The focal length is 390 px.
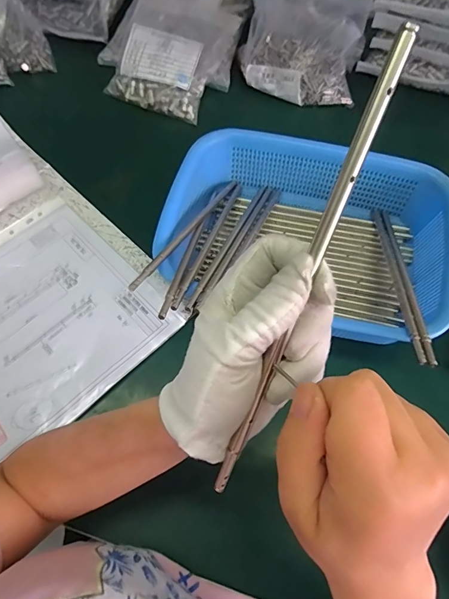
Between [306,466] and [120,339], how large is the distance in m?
0.294

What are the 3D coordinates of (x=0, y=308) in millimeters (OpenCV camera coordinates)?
(-238, 10, 420)

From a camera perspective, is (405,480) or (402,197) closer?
(405,480)

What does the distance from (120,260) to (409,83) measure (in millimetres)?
463

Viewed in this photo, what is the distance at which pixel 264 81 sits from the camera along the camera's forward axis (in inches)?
21.85

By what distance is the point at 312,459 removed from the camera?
0.491 feet

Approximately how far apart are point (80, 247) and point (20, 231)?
0.075 metres

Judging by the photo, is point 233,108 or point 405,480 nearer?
point 405,480

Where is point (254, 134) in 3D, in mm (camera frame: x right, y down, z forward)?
(34, -182, 448)

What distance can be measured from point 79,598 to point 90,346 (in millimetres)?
234

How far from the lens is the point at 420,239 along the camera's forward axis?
44.2 centimetres

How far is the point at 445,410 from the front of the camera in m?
0.376

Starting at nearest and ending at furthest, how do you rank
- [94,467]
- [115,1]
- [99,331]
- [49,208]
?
1. [94,467]
2. [99,331]
3. [49,208]
4. [115,1]

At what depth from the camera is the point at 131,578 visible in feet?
0.785

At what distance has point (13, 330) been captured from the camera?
1.347ft

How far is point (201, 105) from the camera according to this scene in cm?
57.3

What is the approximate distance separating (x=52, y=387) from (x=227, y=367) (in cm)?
27.6

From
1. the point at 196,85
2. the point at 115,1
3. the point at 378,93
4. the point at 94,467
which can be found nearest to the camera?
the point at 378,93

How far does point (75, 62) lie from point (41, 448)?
551mm

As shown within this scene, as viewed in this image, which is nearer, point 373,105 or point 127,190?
point 373,105

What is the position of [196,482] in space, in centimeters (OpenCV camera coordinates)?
(-2.5, 16.2, 33.7)

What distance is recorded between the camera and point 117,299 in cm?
42.6

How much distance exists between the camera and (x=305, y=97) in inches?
21.66
